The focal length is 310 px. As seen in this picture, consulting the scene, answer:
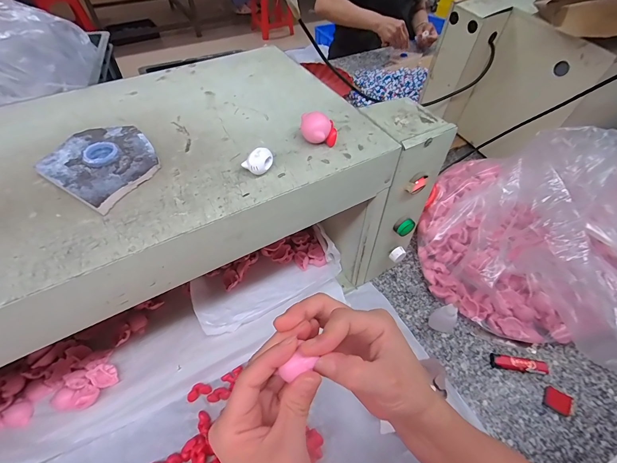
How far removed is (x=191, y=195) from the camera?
0.888ft

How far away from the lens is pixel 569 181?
18.57 inches

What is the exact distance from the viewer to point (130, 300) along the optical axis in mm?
261

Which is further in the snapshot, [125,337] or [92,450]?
[125,337]

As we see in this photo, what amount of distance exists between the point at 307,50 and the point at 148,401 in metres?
2.532

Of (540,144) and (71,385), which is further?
(540,144)

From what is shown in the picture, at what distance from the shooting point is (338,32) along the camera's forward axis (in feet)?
4.160

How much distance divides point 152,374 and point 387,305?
35.9cm

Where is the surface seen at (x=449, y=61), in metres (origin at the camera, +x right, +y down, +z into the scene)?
(0.302, -0.363, 0.670)

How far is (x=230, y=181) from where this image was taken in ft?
0.926

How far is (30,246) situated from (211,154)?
0.519 feet

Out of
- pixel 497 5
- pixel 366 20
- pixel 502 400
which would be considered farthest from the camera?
pixel 366 20

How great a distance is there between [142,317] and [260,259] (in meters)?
0.201

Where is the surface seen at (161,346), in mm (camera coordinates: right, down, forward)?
(-213, 166, 455)

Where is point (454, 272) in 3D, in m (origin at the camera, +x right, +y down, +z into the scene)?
(0.241, 0.067, 0.516)

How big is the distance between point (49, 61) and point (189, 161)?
0.682 m

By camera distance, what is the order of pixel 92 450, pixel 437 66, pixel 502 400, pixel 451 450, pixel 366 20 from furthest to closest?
pixel 366 20
pixel 437 66
pixel 502 400
pixel 92 450
pixel 451 450

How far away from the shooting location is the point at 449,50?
0.662 m

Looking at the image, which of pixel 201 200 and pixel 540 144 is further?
pixel 540 144

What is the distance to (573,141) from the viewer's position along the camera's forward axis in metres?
0.453

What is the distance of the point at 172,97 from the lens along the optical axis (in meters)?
0.372

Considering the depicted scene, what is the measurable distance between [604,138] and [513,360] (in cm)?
33.9

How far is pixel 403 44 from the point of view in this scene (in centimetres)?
107.3
